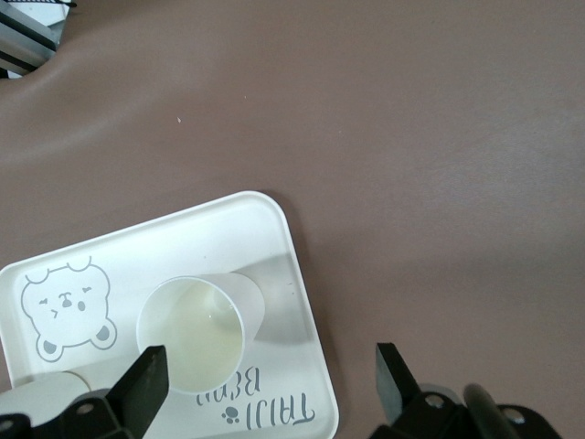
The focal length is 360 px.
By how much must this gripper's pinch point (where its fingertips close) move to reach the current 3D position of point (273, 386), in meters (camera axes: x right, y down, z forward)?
(-0.007, 0.082, 0.138)

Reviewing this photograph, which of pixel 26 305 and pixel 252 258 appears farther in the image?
pixel 26 305

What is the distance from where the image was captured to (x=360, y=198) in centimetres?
28.9

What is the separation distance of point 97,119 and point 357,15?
25.6cm

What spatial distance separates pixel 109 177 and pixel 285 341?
0.736ft

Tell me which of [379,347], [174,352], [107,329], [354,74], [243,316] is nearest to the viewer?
[379,347]

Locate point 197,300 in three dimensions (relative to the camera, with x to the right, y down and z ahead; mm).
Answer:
(-86, 71, 314)

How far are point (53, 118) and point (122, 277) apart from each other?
173 mm

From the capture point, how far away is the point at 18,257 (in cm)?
35.6

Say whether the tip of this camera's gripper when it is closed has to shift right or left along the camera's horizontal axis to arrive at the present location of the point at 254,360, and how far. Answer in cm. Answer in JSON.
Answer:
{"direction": "left", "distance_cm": 2.4}

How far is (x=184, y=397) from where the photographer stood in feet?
1.046

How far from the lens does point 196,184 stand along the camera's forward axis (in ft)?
1.042

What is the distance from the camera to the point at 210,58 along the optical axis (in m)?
0.314

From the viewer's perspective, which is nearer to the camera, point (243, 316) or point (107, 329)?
point (243, 316)

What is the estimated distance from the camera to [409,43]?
281 millimetres

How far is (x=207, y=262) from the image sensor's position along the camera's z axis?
0.313 m

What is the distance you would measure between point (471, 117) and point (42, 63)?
1.279ft

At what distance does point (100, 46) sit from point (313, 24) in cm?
20.6

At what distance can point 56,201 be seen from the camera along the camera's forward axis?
0.347m

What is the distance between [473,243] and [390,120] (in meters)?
0.117

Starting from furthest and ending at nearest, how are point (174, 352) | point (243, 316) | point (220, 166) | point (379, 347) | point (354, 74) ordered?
1. point (220, 166)
2. point (354, 74)
3. point (174, 352)
4. point (243, 316)
5. point (379, 347)

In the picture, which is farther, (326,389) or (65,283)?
(65,283)

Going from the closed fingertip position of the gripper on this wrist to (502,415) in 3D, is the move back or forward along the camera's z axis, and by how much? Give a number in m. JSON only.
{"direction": "back", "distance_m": 0.069}

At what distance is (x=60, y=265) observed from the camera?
0.345m

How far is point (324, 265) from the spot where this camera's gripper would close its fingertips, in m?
0.138

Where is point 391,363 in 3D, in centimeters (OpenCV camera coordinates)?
(3.5, 5.2, 12.9)

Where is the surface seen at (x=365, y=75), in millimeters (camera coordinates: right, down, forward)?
(58, -119, 288)
